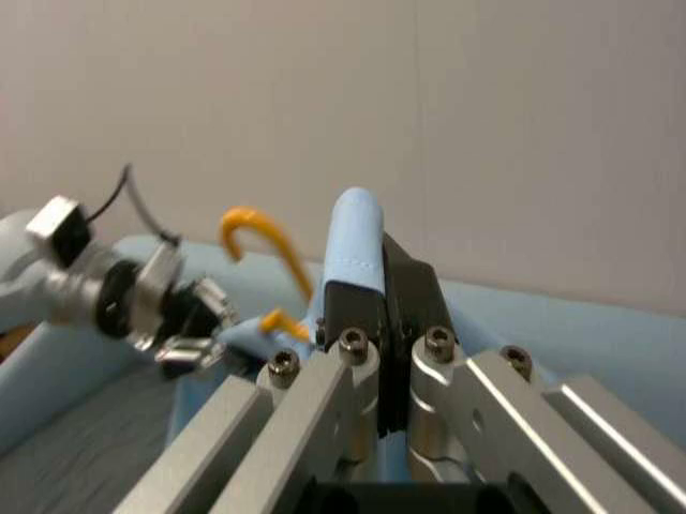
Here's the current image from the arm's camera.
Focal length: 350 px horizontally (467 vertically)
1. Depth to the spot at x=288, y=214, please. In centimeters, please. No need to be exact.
92
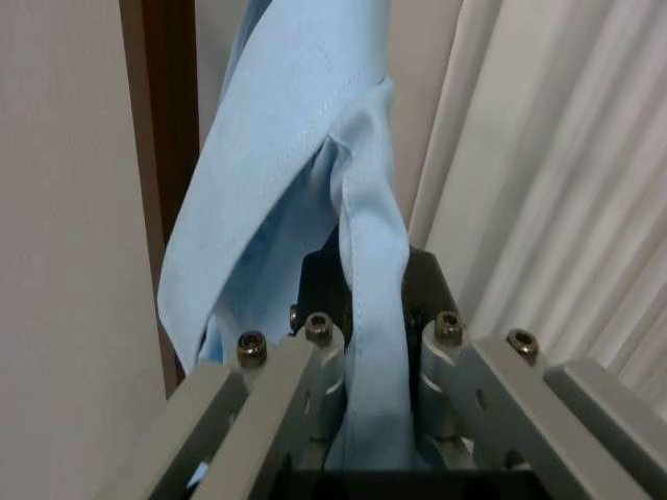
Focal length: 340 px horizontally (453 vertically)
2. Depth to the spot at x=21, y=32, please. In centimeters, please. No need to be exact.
25
